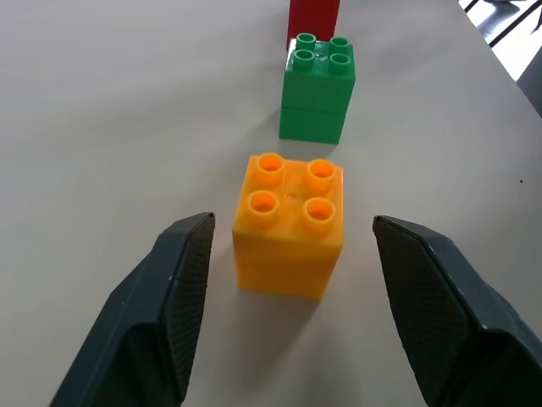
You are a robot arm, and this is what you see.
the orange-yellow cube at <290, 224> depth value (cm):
9.6
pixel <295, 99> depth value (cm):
15.7
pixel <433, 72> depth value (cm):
21.6
